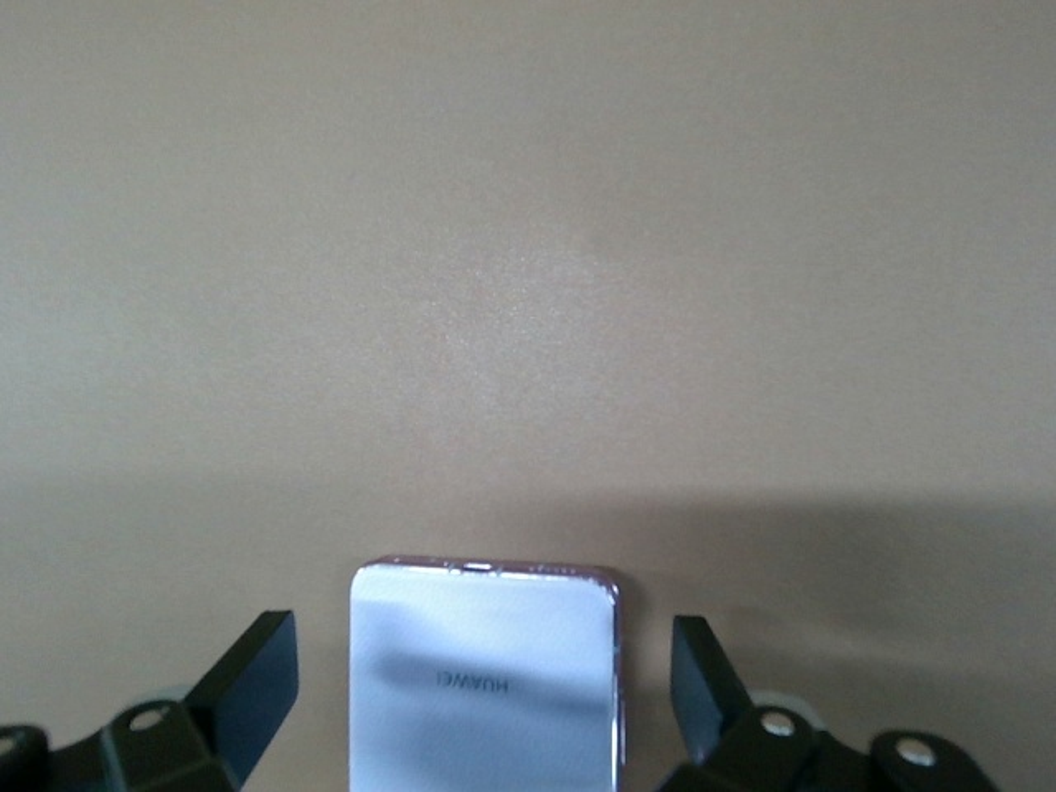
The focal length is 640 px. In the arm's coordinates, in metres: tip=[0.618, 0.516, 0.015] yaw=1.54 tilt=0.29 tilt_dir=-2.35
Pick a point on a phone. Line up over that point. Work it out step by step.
Phone: at (485, 683)
Spot straight below the gripper: (504, 616)
Offset right in the image ≈ -0.005 m
Offset up in the image ≈ -0.018 m
Image right, in the arm's axes = (cos(yaw), sin(yaw)) = (cos(1.54), sin(1.54)) = (0.031, 1.000)
Image up, in the arm's axes = (-sin(yaw), cos(yaw)) = (-1.000, 0.031)
Move = offset right × image right + offset up × image up = -0.005 × (0.031, 1.000) + (-0.018) × (-1.000, 0.031) = (0.018, -0.006) m
Target = tip + move = (0.618, 0.516) + (0.018, -0.006) = (0.636, 0.510) m
Length of the move = √(0.018² + (-0.006)²) = 0.019 m
Lined up to begin with (within 0.02 m)? 0.019 < 0.02, so yes
